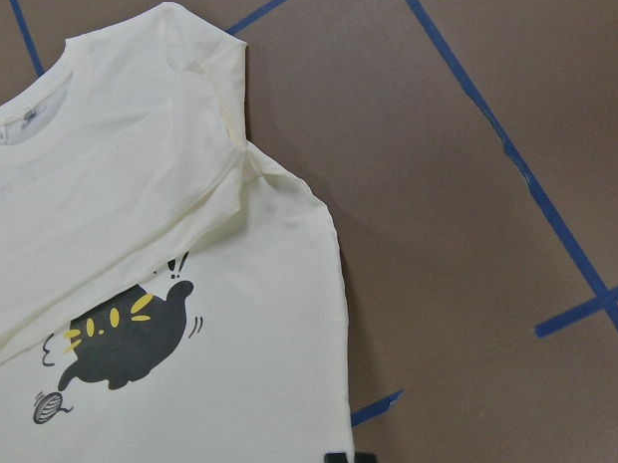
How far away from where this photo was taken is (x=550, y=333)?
36.4 cm

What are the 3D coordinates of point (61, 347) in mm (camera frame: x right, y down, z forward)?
(-257, 120, 478)

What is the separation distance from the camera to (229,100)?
18.64 inches

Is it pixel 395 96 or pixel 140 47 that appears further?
pixel 140 47

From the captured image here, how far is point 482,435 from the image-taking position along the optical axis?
365mm

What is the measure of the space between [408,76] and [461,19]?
70 mm

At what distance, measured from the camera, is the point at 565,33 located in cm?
39.7

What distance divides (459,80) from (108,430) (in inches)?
18.40

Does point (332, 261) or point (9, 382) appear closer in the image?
point (332, 261)

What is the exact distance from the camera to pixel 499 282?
380 millimetres

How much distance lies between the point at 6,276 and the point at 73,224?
0.101 m

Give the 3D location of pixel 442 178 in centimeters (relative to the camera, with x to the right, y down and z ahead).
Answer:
(11.7, -4.7, 40.6)

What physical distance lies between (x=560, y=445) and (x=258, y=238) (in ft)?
0.987

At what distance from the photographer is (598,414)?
0.347 meters

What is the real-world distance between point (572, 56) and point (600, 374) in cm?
26.4

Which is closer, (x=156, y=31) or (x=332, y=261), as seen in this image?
(x=332, y=261)

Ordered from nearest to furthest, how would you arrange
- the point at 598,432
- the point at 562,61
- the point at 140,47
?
the point at 598,432 → the point at 562,61 → the point at 140,47

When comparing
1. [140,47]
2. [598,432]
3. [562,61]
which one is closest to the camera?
[598,432]

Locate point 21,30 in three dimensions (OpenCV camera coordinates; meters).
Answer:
(-0.357, -0.250, 0.572)

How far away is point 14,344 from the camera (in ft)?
1.625

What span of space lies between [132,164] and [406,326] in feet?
1.073

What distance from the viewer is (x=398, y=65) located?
433mm

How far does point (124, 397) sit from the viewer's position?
0.449m
